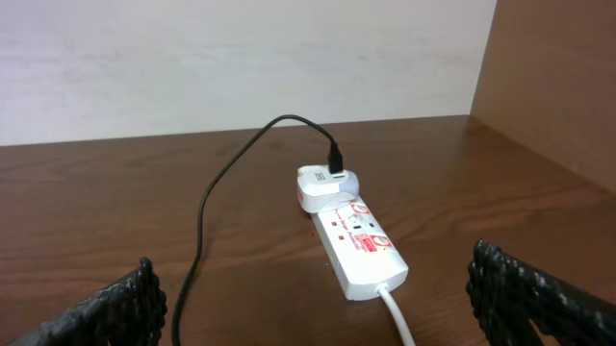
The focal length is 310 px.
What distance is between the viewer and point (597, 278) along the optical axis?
313 millimetres

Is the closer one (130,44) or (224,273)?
(224,273)

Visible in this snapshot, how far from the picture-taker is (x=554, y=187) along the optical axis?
459 mm

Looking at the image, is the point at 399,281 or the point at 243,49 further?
the point at 243,49

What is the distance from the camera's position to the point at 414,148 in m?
0.560

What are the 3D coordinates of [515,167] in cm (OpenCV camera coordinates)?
(34.5, -0.6, 50.9)

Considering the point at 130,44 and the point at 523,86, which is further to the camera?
the point at 523,86

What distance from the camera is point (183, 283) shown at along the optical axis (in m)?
0.296

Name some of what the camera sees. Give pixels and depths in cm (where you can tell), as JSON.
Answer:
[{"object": "socket", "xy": [356, 244], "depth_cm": 30.9}, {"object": "cable", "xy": [201, 210]}, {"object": "brown side panel", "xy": [552, 86], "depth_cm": 51.9}]

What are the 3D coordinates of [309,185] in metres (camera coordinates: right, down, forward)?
(0.005, 0.015, 0.346)

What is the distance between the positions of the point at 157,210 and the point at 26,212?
15.6 cm

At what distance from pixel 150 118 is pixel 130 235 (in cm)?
28.8

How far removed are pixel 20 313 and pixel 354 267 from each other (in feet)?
0.952

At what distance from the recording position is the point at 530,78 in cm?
55.6

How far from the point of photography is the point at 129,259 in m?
0.319

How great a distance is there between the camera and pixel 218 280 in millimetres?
300

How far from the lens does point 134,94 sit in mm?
539

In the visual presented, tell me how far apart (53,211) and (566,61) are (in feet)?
2.525
